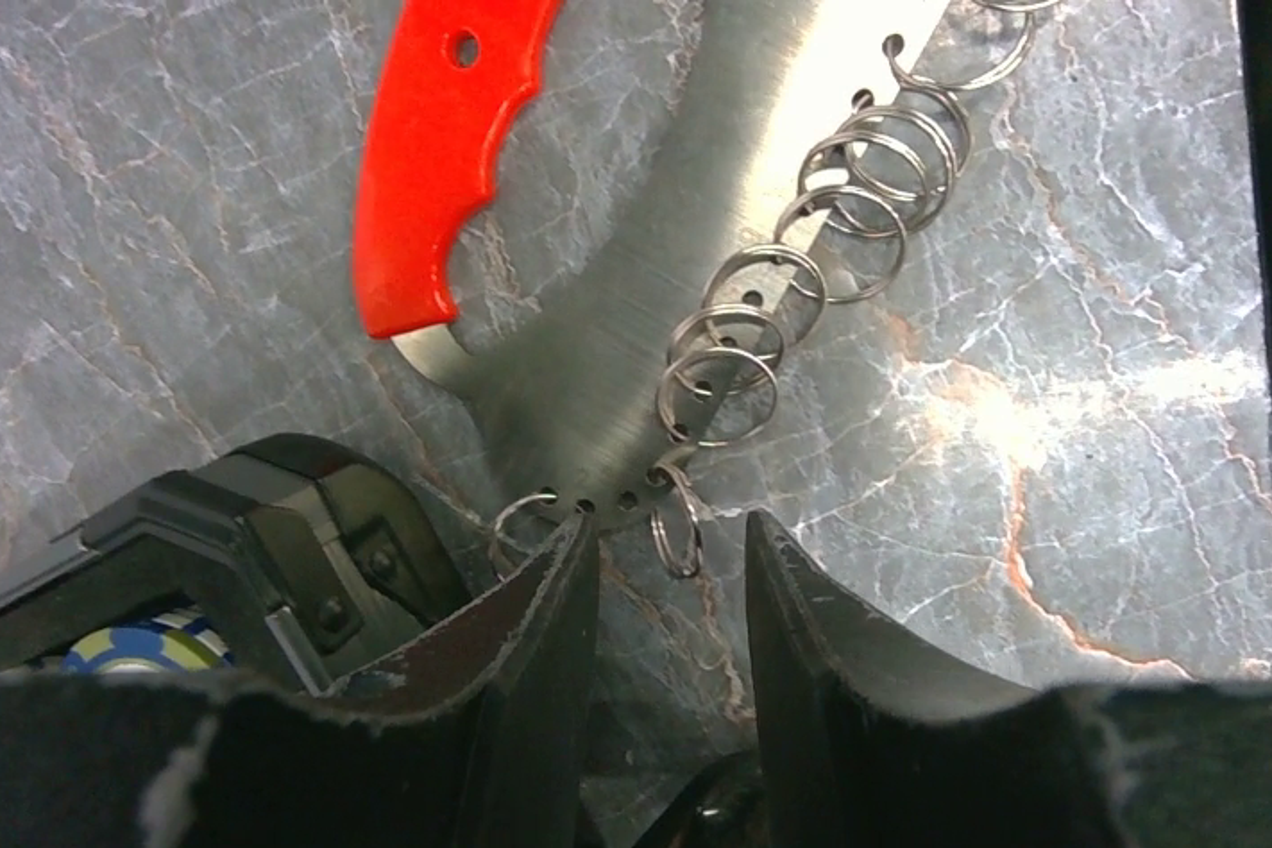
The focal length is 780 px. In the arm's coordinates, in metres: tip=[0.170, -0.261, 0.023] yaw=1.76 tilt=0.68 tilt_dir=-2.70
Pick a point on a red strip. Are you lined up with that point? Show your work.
Red strip: pixel (437, 161)
Going straight down, the gripper lands at: (683, 505)
Error right in the picture ~ -0.047 m
Error up in the picture ~ 0.069 m
Picture right, in the arm's axes = (cos(yaw), sin(yaw)) = (cos(1.76), sin(1.76)) = (-0.188, 0.982)
Picture up, in the arm's axes = (-sin(yaw), cos(yaw)) = (-0.982, -0.188)
Move = error right * picture right + error up * picture up = -0.047 * (-0.188, 0.982) + 0.069 * (-0.982, -0.188) = (-0.059, -0.059) m
Goal = tip + move = (0.170, -0.261) + (-0.059, -0.059) = (0.111, -0.320) m
Distance to move = sqrt((-0.059)**2 + (-0.059)**2) = 0.083 m
Lined up (within 0.02 m)? 0.083 >= 0.02, so no
